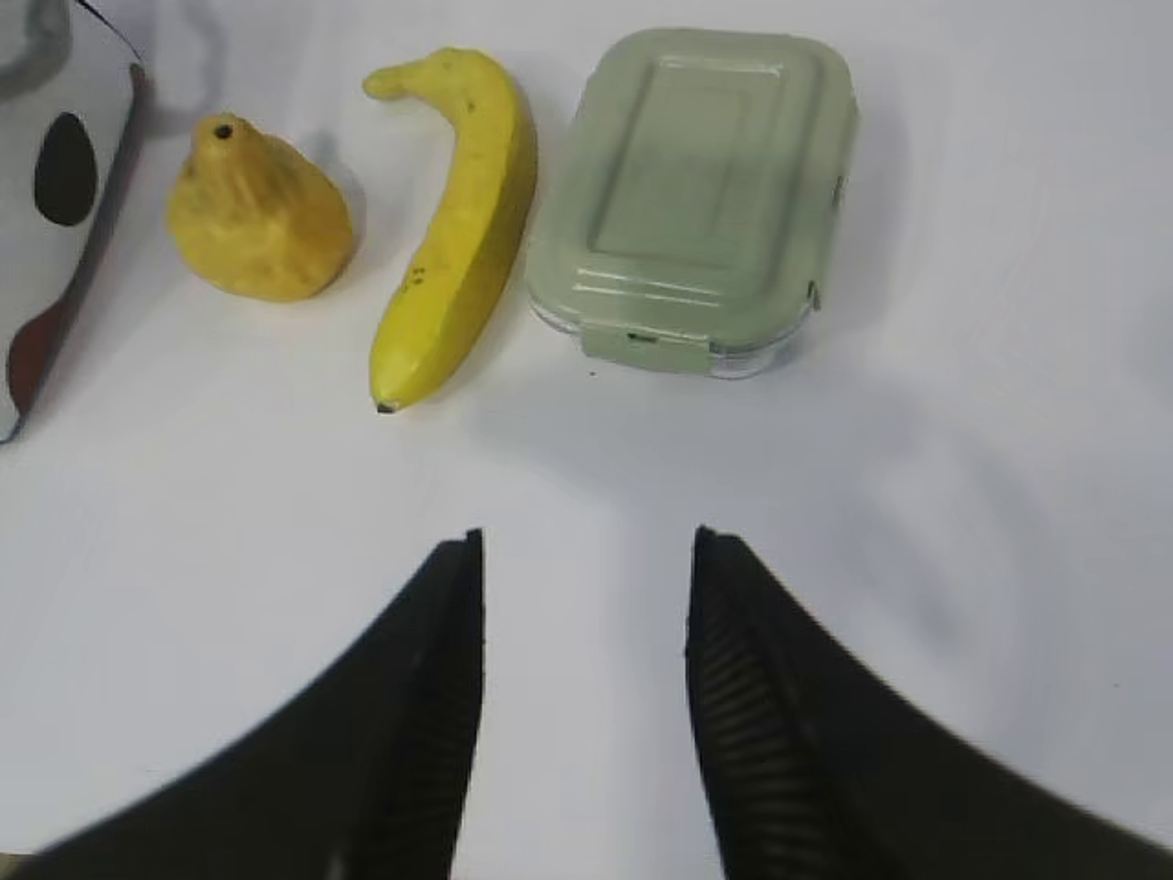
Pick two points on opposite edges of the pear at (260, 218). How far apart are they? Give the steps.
Physical span ≈ 6.6 cm
Opposite edges: (226, 290), (296, 147)
Apparent span = √((296 - 226)² + (290 - 147)²) = 159 px
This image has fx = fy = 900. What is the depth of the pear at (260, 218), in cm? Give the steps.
Distance from the camera = focal length · physical span / apparent span = 900 · 6.6 / 159 = 37.4 cm
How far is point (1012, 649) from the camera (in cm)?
28.8
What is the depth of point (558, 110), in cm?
43.6
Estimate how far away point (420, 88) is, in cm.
42.9
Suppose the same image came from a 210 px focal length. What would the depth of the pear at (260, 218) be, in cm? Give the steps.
Distance from the camera = focal length · physical span / apparent span = 210 · 6.6 / 159 = 8.7 cm
